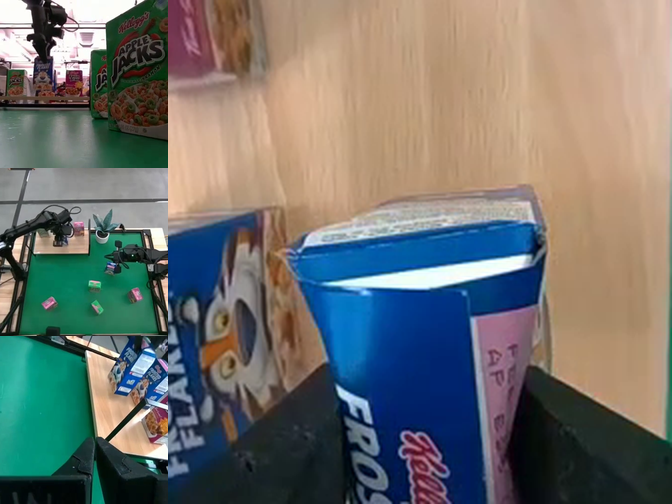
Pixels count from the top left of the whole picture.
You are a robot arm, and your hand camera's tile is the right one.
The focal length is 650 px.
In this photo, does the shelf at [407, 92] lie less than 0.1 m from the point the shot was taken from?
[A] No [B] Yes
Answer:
A
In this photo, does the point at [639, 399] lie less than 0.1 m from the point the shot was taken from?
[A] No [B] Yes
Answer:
A
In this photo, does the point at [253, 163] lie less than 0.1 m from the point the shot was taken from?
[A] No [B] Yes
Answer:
A
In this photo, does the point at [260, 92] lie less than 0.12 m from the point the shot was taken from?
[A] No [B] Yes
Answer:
A
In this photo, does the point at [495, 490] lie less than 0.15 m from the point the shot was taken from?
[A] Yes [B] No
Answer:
A
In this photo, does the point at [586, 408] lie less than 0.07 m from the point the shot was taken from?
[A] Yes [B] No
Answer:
B
